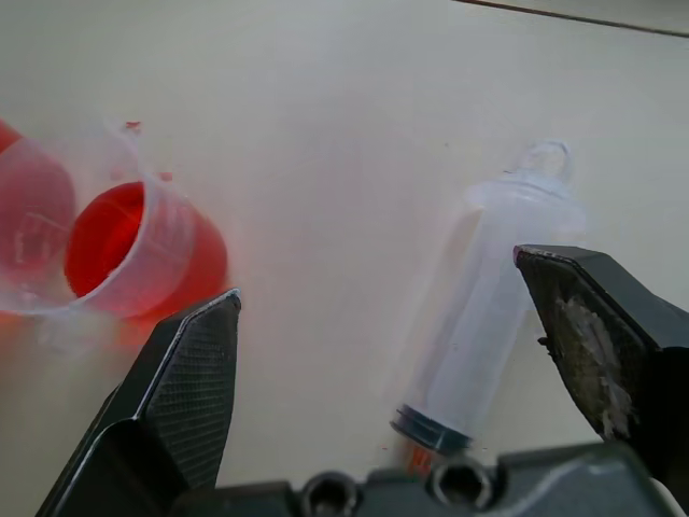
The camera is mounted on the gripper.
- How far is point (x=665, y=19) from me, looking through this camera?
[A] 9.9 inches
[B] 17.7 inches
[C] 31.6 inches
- A
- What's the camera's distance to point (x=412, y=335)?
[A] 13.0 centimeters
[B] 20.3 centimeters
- B
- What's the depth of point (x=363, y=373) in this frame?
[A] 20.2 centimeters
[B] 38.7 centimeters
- A
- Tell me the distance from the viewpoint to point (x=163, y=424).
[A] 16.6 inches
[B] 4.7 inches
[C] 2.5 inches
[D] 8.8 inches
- C
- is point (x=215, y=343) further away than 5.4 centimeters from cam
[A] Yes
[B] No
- A
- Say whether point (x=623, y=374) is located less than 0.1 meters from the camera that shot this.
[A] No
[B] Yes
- B
